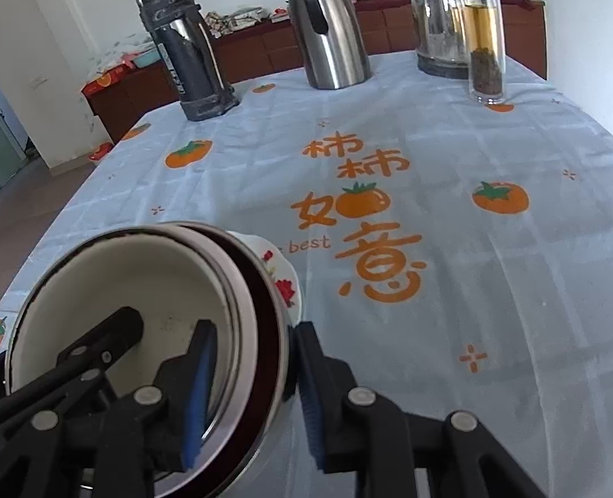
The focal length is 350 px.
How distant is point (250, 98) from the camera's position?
683 mm

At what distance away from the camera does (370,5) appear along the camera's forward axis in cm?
184.0

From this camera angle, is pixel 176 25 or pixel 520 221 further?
pixel 176 25

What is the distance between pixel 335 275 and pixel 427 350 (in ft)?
0.337

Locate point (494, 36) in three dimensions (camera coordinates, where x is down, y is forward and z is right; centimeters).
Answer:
(-30.3, 38.0, 29.2)

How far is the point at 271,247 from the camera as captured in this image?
26.7cm

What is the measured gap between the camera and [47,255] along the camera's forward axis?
444 millimetres

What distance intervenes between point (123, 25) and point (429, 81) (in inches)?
113.76

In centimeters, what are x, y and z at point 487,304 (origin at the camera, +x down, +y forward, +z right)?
(4.2, 23.6, 14.0)

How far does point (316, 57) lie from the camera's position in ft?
1.897

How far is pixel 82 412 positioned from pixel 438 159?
401 millimetres

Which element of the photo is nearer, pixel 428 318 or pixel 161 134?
pixel 428 318

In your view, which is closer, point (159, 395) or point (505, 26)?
point (159, 395)

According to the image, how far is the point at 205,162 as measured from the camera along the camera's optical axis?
509 millimetres

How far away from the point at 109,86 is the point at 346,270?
2796 millimetres

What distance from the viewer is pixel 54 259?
1.392 feet

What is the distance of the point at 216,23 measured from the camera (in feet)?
6.998

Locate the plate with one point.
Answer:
(287, 282)
